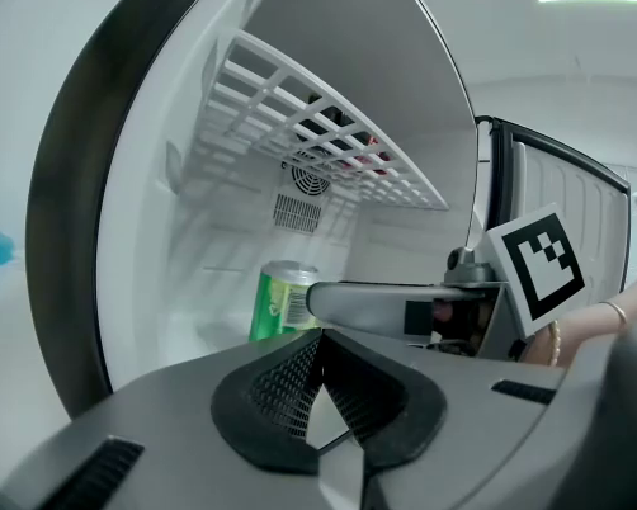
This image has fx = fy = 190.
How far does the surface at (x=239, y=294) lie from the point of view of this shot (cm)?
27.2

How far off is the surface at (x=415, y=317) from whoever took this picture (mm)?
98

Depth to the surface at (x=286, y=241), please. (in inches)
11.8

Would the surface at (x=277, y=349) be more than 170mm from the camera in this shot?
no

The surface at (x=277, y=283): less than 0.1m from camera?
no

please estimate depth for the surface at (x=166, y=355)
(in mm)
215

